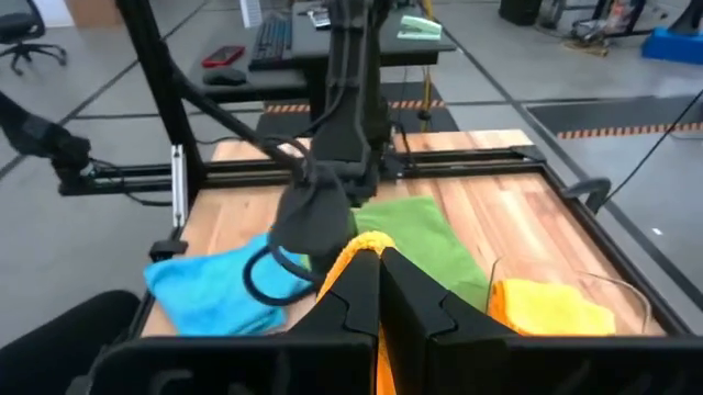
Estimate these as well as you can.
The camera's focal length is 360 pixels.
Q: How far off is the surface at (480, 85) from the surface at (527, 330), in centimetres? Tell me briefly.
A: Around 317.5 centimeters, point to point.
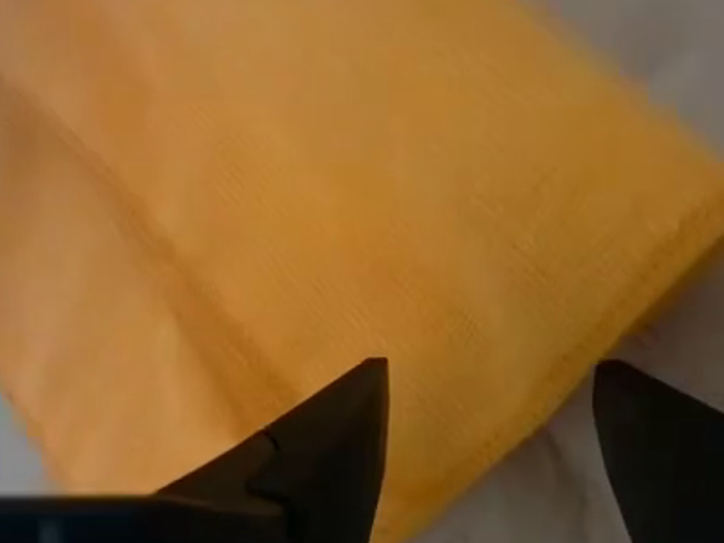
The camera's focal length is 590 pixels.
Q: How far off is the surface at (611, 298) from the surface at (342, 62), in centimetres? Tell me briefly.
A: Around 8.6 centimeters, point to point.
